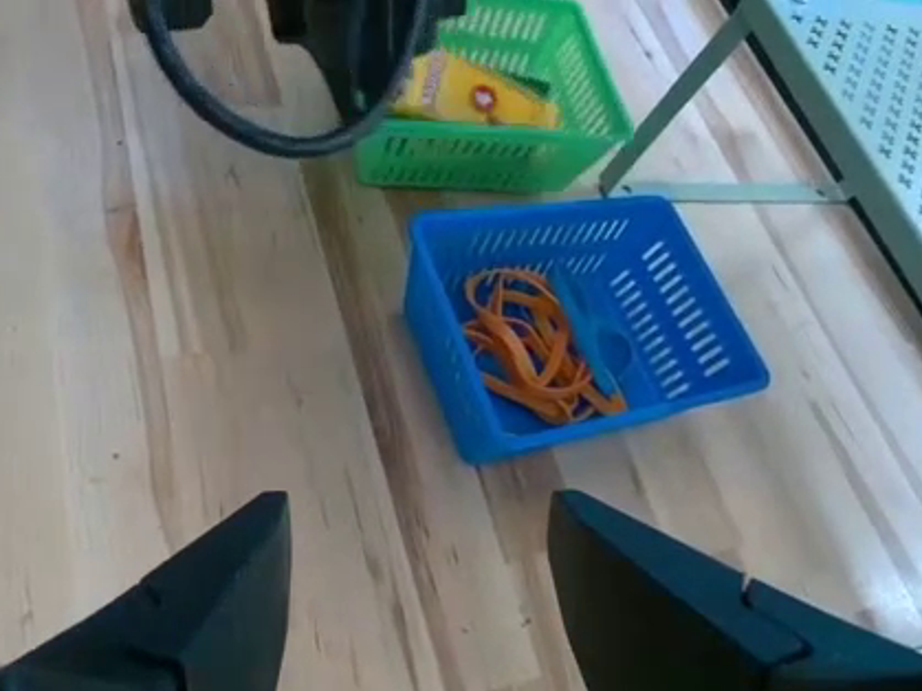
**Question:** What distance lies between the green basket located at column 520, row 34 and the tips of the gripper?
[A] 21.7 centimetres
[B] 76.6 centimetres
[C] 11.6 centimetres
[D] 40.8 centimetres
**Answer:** [D] 40.8 centimetres

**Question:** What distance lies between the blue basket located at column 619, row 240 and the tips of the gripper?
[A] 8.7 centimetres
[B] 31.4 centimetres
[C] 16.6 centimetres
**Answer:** [B] 31.4 centimetres

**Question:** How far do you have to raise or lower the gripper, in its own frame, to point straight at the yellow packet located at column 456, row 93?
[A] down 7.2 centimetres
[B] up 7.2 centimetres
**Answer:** [B] up 7.2 centimetres

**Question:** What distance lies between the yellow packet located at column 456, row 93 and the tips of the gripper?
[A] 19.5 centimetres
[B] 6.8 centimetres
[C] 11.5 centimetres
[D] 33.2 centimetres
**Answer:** [D] 33.2 centimetres

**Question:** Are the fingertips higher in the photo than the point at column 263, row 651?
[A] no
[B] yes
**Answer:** [B] yes

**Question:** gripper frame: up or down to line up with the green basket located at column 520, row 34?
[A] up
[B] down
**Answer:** [A] up

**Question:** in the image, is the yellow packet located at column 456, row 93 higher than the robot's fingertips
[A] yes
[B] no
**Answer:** [A] yes

